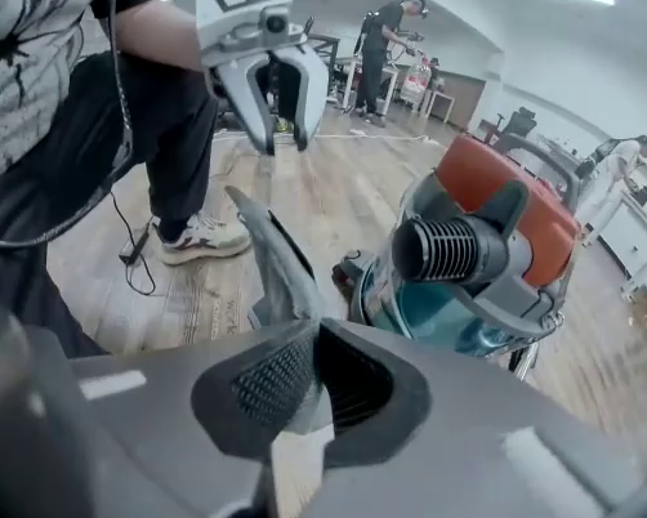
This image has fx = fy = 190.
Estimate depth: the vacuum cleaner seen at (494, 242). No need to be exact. 0.13 m
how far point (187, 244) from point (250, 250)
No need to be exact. 0.18 m
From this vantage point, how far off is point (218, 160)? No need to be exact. 0.84 m
